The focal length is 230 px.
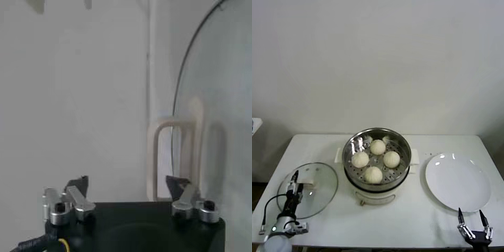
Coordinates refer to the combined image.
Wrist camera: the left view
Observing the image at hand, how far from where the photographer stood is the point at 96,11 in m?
0.529

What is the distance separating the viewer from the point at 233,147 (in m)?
0.203

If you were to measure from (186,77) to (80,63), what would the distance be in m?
0.320

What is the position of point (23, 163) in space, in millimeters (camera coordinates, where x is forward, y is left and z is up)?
(574, 270, -98)

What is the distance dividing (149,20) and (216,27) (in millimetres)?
343

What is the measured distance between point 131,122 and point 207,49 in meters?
0.353

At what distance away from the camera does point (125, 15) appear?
1.762ft

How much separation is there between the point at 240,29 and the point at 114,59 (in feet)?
1.287

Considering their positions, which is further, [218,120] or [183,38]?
[183,38]

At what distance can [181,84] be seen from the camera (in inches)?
12.88

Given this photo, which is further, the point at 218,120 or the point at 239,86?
the point at 218,120

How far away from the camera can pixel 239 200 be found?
19.7 cm

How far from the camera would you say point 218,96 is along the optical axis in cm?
22.8

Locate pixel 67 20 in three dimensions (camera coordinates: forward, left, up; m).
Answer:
(0.525, 0.139, 0.249)

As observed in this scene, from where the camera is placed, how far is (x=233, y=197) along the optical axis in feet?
0.676

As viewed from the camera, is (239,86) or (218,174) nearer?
(239,86)

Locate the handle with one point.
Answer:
(153, 157)

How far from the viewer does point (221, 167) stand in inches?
8.81
